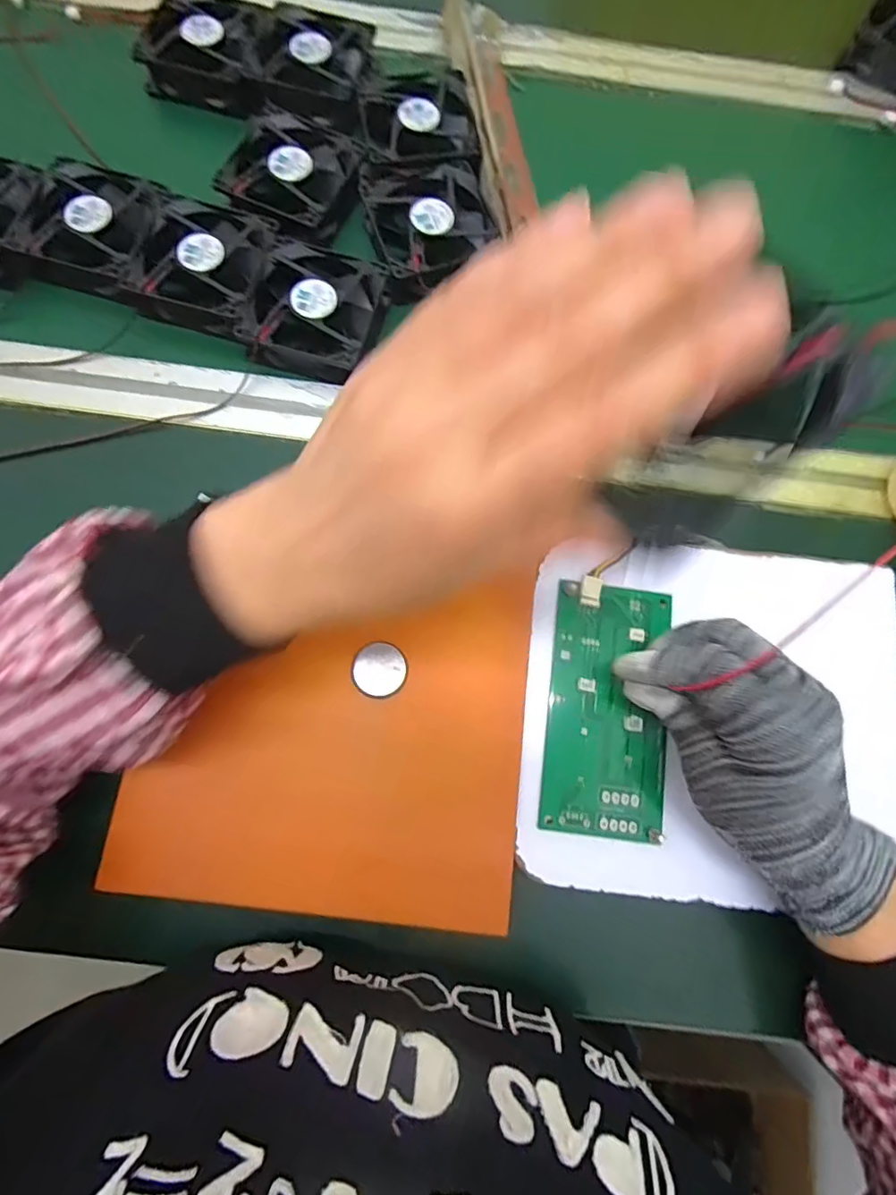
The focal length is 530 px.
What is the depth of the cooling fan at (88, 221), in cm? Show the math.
Edges: (109, 169), (72, 289)
Real size ≈ 8.3 cm
Size in pixels = √((109 − 72)² + (289 − 169)²) = 126 px
Distance = focal length × real size / size in pixels = 530 × 8.3 / 126 = 34.9 cm
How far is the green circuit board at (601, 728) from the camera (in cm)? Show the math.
Edges: (620, 588), (598, 837)
Real size ≈ 13.6 cm
Size in pixels = √((620 − 598)² + (837 − 588)²) = 250 px
Distance = focal length × real size / size in pixels = 530 × 13.6 / 250 = 28.8 cm
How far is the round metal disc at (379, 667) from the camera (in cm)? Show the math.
Edges: (350, 669), (408, 669)
Real size ≈ 3.1 cm
Size in pixels = 408 − 350 = 58 px
Distance = focal length × real size / size in pixels = 530 × 3.1 / 58 = 28.3 cm
